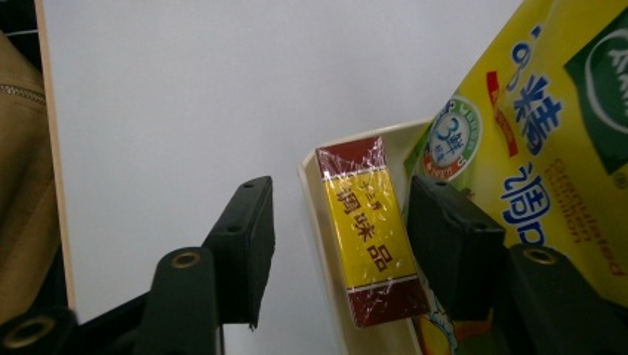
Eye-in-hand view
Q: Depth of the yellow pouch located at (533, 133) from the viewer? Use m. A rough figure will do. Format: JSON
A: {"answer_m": 0.09}
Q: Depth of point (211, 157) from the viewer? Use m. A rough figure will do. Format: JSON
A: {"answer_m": 0.23}
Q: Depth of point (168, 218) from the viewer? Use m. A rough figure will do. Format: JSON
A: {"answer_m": 0.22}
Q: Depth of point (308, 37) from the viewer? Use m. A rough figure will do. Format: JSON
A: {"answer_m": 0.26}
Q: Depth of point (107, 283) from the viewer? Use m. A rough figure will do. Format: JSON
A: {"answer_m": 0.21}
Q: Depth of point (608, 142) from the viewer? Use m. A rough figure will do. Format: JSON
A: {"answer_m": 0.07}
